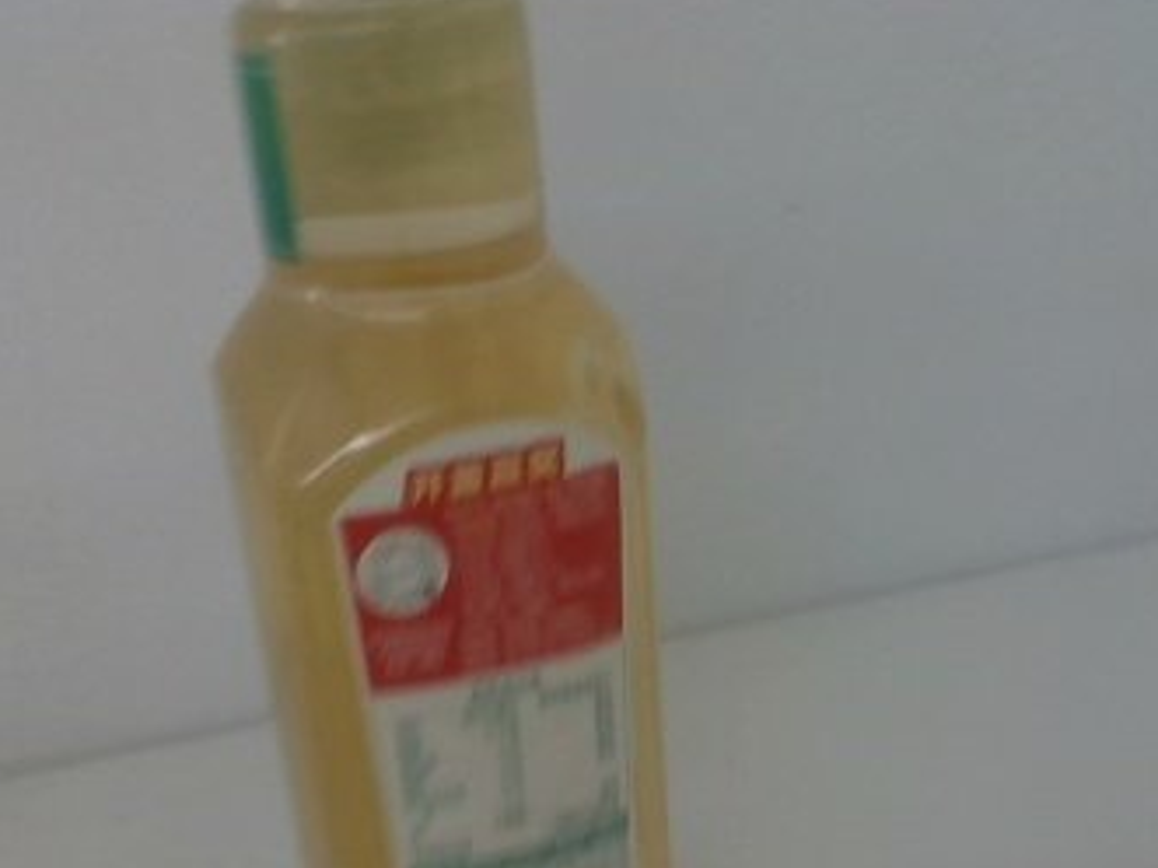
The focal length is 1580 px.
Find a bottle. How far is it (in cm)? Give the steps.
Position in the image: (421, 365)
Edges: (254, 572), (646, 501)
Size in the image = √((646 − 254)² + (572 − 501)²) = 398 px
Physical size ≈ 5.8 cm
Distance = focal length × physical size ÷ size in the image = 1580 × 5.8 ÷ 398 = 23.0 cm
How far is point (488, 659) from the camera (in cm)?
22.7
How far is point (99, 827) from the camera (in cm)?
36.5
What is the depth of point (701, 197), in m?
0.380
